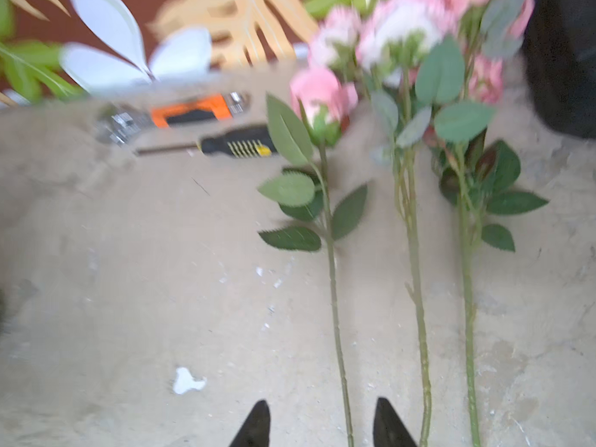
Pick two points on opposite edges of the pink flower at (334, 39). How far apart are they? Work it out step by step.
Physical span ≈ 3.1 cm
Endpoints: (318, 30), (346, 46)
Apparent span = sqrt((346 - 318)^2 + (46 - 30)^2) = 32 px
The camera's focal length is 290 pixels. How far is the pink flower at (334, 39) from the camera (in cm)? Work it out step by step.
Depth = focal length * physical span / apparent span = 290 * 3.1 / 32 = 28.1 cm
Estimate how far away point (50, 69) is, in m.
0.40
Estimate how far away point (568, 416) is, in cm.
20.2
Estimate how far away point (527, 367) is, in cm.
21.4
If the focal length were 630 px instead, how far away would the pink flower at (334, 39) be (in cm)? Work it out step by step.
Depth = focal length * physical span / apparent span = 630 * 3.1 / 32 = 61.0 cm
